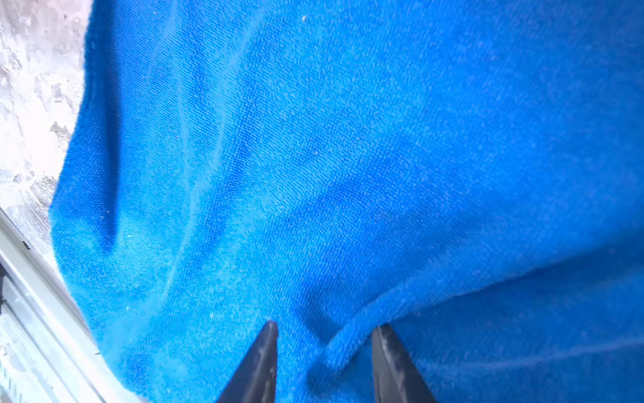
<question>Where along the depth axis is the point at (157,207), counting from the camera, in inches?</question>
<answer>about 5.5 inches</answer>
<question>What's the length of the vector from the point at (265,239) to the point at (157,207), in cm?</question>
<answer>about 6.9 centimeters</answer>
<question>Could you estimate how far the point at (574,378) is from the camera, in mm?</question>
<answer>about 74 millimeters</answer>
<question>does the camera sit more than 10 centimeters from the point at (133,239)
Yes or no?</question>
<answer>yes</answer>
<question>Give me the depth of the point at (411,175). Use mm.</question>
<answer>about 84 millimeters</answer>
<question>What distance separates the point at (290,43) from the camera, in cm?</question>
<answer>about 9.3 centimeters</answer>
